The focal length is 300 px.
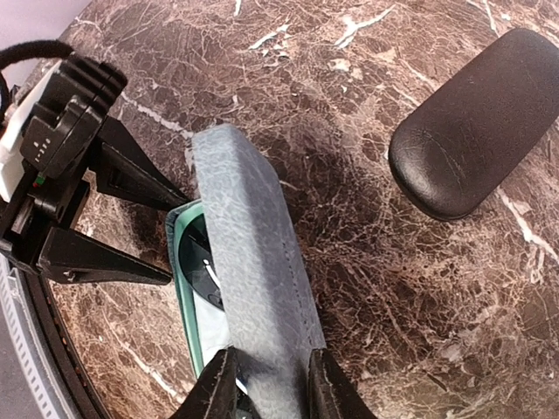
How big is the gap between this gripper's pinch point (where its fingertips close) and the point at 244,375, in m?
0.013

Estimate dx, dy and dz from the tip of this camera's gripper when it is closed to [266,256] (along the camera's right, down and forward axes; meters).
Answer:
(-0.002, -0.037, 0.004)

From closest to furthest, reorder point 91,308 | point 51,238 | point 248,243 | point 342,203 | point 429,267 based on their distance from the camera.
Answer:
point 248,243, point 51,238, point 429,267, point 342,203, point 91,308

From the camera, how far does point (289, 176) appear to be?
7.39 inches

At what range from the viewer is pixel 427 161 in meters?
0.134

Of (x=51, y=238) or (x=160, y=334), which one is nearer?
(x=51, y=238)

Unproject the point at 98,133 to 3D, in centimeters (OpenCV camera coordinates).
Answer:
(-10.1, -4.5, 15.2)

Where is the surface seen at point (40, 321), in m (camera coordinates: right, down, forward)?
(-0.247, 0.120, 0.240)

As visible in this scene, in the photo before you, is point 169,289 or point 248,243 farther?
point 169,289

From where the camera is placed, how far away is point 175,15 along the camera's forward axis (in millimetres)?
273

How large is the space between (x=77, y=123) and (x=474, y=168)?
0.168m

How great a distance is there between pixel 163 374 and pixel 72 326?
0.114 m

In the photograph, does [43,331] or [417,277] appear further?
[43,331]

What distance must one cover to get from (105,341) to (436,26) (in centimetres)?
36.8

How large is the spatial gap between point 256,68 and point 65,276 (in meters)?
0.201

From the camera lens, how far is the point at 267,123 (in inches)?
7.94

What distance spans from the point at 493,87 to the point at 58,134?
0.659 feet

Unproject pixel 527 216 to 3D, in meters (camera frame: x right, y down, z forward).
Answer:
(0.155, 0.004, 0.136)

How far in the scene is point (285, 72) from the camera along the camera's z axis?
20.8 cm

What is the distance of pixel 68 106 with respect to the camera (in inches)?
2.92

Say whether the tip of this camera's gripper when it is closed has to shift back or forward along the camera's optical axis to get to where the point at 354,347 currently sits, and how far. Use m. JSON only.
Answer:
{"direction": "forward", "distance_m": 0.060}

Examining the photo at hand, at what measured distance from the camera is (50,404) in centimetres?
21.1

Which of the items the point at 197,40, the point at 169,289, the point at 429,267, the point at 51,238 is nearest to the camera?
the point at 51,238

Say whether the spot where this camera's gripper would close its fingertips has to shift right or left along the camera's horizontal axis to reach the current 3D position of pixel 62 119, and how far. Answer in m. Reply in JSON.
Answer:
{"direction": "left", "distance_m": 0.065}

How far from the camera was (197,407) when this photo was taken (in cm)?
6.0

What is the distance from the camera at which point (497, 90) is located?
123 millimetres

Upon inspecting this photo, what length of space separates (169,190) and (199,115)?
0.076m
